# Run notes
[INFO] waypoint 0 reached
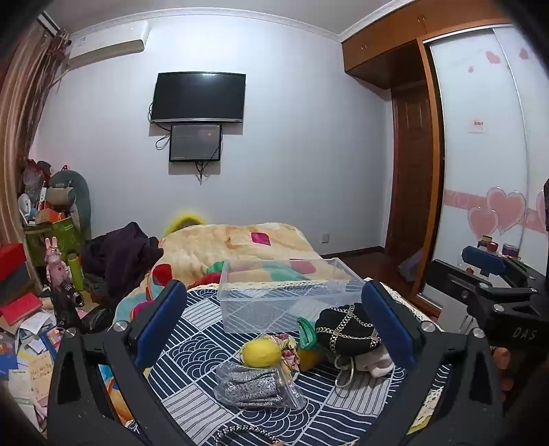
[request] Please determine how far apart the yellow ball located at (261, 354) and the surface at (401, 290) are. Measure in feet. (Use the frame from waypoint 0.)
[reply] around 6 ft
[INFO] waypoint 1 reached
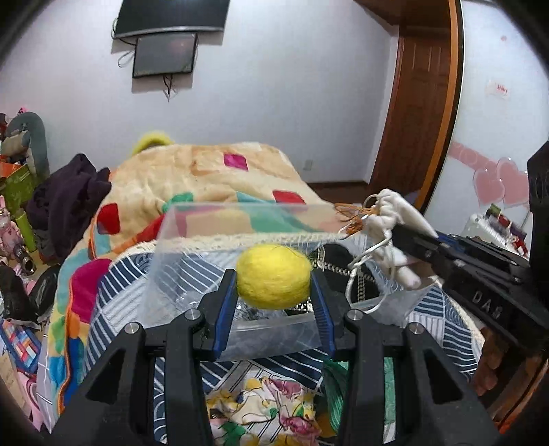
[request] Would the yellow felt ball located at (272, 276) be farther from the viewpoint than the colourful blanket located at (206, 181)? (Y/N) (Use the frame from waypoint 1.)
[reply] N
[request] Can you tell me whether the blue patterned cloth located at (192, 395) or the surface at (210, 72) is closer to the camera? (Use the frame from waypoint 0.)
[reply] the blue patterned cloth located at (192, 395)
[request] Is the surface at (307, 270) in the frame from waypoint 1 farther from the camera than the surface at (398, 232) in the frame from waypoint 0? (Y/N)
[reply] N
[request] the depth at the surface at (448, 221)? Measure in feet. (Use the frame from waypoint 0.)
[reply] around 3 ft
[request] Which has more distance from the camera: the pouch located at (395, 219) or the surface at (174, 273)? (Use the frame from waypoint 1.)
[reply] the surface at (174, 273)
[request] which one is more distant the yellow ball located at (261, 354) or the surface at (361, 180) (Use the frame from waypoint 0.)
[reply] the surface at (361, 180)
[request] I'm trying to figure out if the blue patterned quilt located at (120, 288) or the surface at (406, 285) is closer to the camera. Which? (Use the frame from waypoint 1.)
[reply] the surface at (406, 285)
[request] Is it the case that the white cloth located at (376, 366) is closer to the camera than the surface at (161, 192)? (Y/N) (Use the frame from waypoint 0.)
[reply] Y
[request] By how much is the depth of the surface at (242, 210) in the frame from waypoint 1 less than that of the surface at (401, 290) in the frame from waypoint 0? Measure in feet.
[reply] 4 ft
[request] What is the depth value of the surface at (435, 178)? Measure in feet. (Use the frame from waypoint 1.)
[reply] around 3 ft
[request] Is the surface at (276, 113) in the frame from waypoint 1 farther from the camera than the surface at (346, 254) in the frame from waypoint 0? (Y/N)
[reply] N
